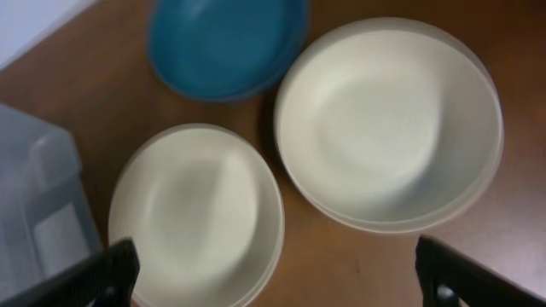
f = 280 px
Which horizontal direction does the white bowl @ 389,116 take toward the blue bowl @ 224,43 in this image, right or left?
left

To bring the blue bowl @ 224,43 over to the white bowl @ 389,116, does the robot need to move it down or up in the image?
down

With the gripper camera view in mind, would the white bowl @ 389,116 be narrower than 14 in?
yes

